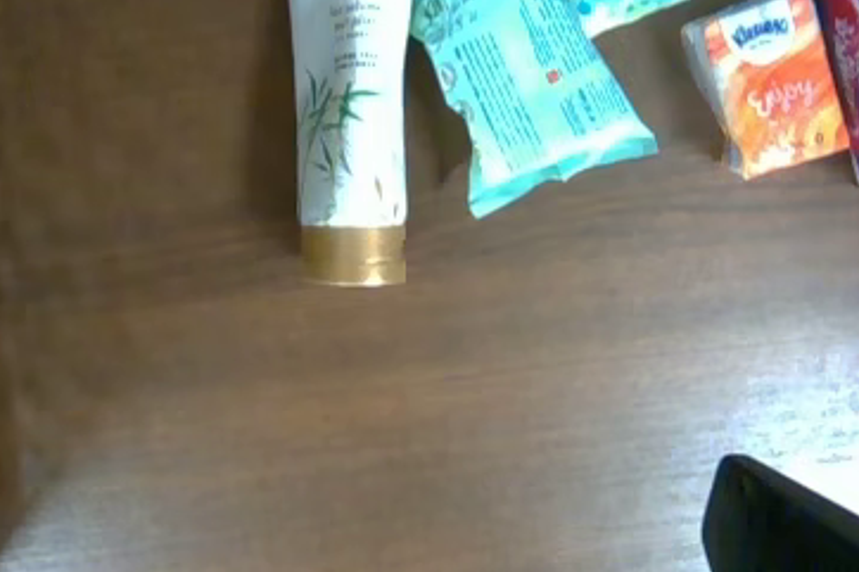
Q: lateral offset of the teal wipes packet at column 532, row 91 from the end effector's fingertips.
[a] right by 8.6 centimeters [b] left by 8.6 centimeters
a
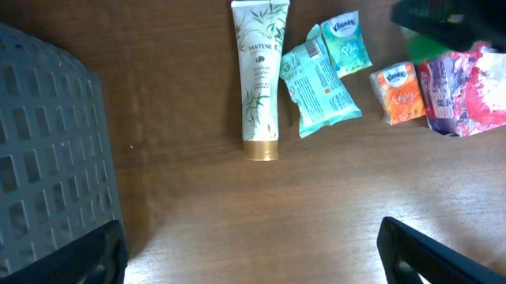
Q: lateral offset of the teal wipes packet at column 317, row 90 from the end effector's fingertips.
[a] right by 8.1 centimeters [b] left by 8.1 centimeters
a
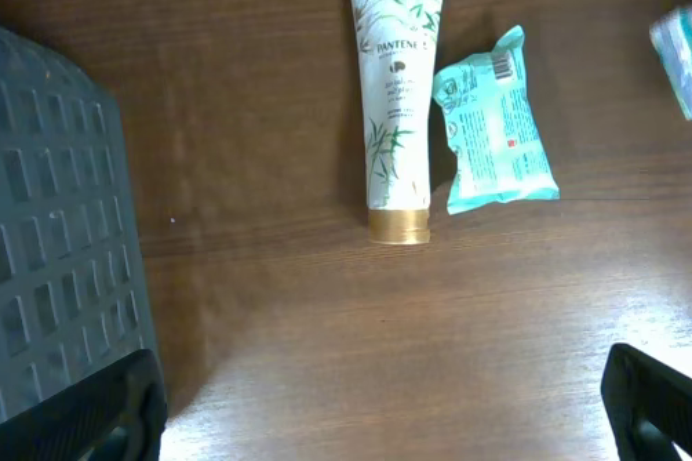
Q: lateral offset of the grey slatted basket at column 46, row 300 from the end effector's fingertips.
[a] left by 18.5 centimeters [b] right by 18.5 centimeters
a
